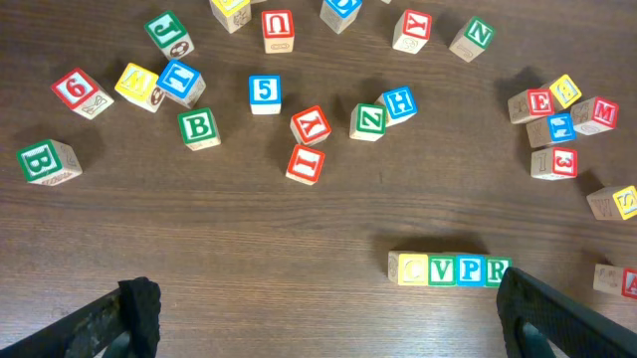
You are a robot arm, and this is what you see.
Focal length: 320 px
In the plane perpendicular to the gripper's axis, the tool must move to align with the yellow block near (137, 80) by 169 millimeters to the left and 24 millimeters up.
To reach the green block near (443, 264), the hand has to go right.
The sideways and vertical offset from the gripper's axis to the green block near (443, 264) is 124 millimeters to the right and 143 millimeters down.
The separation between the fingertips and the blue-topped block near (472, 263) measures 280 millimeters.
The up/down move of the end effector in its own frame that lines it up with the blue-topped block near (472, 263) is 145 millimeters down.
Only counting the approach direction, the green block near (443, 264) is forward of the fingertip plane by 179 millimeters.
